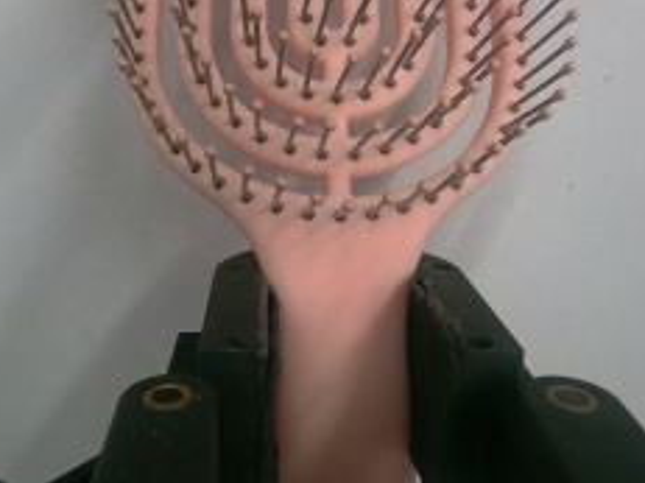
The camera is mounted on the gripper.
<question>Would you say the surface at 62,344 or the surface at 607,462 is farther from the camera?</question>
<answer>surface at 62,344</answer>
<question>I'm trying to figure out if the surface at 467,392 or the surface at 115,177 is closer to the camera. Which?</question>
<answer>surface at 467,392</answer>
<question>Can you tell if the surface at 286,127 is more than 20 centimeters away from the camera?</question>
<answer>No</answer>
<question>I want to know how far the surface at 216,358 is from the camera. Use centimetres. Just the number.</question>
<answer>7.3</answer>
